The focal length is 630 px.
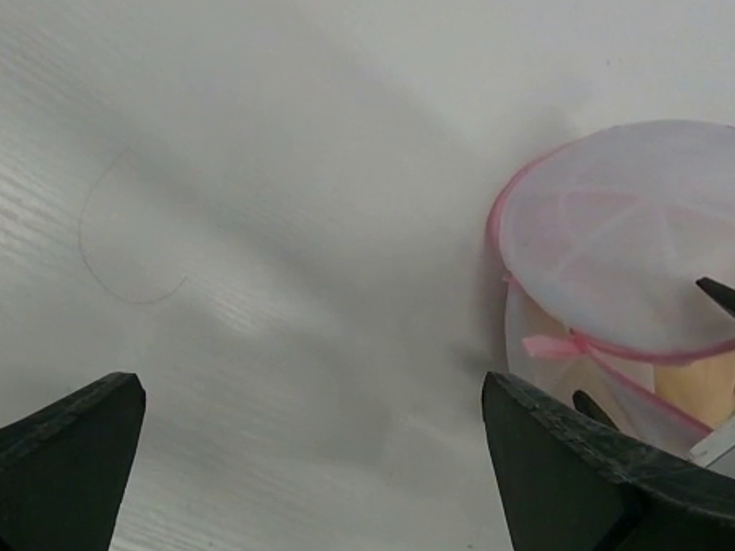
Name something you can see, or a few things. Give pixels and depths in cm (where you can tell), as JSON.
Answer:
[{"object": "bag", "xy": [652, 245], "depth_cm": 30.0}, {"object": "bra", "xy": [708, 390]}]

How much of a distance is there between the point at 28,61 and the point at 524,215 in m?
0.241

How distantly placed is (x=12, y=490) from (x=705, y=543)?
0.295 ft

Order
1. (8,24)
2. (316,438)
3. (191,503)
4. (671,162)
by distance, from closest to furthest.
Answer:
(8,24) < (191,503) < (316,438) < (671,162)

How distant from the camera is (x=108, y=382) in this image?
0.434ft

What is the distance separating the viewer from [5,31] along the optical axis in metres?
0.223

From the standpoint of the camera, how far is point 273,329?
0.925ft

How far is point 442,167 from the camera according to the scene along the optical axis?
1.118 ft

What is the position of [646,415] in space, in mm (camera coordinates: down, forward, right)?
(61, 273, 121)

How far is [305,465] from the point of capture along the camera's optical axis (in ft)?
0.953

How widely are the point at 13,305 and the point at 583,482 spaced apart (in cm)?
20.8

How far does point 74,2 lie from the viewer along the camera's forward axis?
9.34 inches

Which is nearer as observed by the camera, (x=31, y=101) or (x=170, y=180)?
(x=31, y=101)

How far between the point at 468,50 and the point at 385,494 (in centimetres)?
24.2

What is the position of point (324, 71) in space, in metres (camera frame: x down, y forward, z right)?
(-0.095, 0.299, -0.021)

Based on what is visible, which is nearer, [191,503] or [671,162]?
[191,503]

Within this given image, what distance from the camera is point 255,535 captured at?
0.275 metres

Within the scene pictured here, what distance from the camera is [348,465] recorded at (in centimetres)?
30.4
